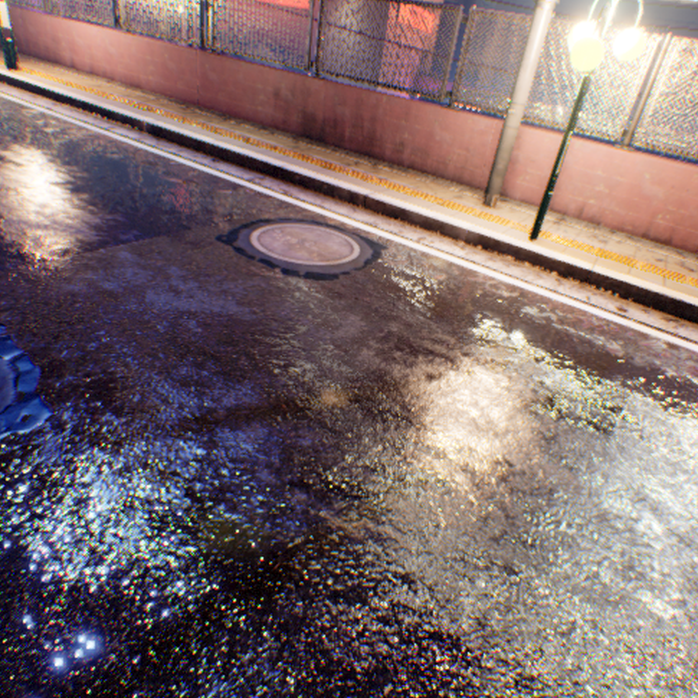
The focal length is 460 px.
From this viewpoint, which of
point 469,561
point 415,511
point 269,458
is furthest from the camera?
point 269,458

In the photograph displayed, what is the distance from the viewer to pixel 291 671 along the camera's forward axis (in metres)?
1.50

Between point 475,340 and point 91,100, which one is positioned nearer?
point 475,340

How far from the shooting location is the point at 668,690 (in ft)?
5.02

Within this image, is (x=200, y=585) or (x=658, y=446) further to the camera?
(x=658, y=446)

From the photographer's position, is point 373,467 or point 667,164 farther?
point 667,164

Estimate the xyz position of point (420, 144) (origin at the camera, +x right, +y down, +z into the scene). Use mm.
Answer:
(1138, -3196, 6889)

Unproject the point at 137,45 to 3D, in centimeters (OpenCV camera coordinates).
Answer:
(-427, -624, 948)

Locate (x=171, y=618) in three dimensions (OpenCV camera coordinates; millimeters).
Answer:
(-552, 850, 1594)

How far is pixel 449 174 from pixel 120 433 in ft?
20.0

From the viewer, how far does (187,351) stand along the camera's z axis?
2790 millimetres

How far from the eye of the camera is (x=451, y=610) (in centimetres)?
169

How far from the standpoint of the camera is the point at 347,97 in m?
7.28

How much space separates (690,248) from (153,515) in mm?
6473

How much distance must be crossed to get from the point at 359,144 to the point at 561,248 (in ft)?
13.5

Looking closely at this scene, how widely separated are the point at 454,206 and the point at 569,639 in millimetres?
5022

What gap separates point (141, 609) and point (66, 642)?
0.20m

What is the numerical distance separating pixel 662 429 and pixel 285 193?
4.82m

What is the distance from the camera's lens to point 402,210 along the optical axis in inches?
212

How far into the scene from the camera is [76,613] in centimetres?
158

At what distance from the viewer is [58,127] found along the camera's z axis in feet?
22.9

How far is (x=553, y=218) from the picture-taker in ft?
19.8

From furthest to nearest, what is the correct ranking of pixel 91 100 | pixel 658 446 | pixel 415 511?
pixel 91 100 > pixel 658 446 > pixel 415 511
